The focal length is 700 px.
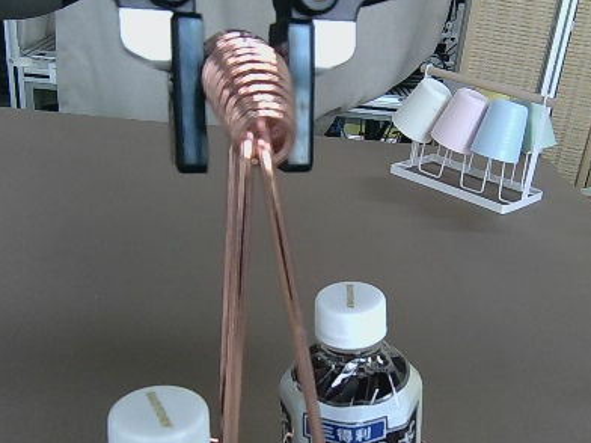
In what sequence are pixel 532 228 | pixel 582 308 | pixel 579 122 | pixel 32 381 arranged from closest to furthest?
pixel 32 381
pixel 582 308
pixel 532 228
pixel 579 122

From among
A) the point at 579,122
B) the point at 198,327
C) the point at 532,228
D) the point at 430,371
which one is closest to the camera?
the point at 430,371

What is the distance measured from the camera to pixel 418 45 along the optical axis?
1.93 meters

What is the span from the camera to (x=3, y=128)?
1.21 m

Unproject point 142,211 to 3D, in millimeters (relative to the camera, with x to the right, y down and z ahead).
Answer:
(-197, -12, 931)

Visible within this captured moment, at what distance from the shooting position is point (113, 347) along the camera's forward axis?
635mm

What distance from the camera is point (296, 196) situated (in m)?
1.04

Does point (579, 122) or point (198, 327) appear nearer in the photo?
point (198, 327)

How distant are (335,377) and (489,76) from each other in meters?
1.69

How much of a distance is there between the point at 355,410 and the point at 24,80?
1.96 meters

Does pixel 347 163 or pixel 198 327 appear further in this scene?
pixel 347 163

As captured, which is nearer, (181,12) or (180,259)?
(181,12)

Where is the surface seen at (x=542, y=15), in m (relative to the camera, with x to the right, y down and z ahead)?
(0.627, -0.524, 1.766)

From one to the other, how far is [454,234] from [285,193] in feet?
0.85

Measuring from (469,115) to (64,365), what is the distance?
706mm

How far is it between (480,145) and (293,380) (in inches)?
32.10

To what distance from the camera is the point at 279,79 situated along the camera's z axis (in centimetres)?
16.5

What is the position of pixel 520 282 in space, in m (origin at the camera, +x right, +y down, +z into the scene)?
(0.274, 0.074, 0.825)

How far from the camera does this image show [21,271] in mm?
752

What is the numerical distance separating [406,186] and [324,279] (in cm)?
38.6

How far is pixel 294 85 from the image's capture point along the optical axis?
0.18 metres

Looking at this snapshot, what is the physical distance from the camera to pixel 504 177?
118.1 centimetres

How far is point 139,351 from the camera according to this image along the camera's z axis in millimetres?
630
